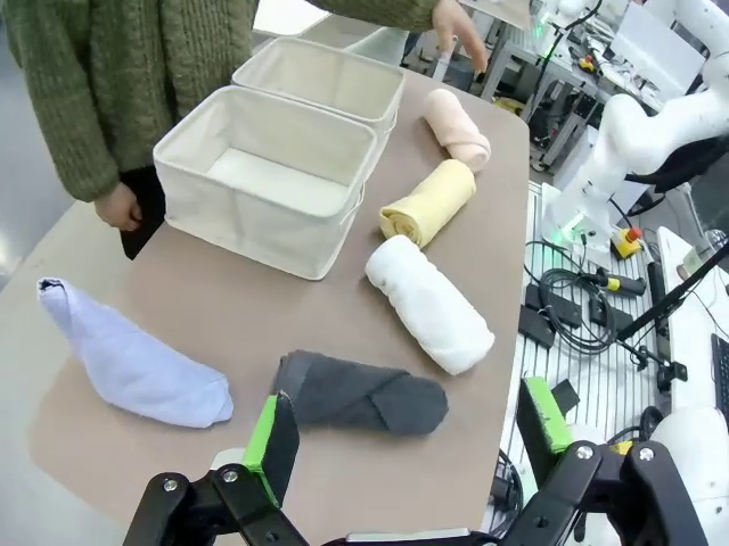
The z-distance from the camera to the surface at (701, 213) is 280.0 cm.
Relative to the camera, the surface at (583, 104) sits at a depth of 215.5 cm.
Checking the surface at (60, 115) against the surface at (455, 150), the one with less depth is the surface at (60, 115).
